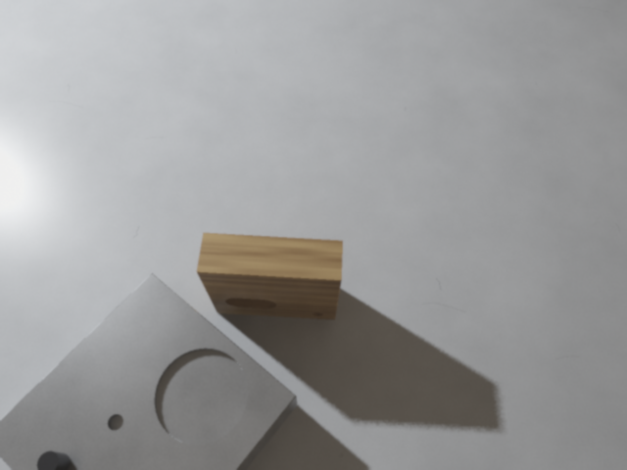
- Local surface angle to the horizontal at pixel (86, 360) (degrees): 0
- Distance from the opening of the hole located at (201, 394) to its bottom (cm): 0.3
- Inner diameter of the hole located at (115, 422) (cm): 0.8
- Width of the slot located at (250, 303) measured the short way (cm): 1.5
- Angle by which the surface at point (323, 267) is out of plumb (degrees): 90
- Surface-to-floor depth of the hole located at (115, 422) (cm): 0.5
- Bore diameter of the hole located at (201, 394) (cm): 4.6
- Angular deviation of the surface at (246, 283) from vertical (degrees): 0
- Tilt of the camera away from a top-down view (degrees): 27
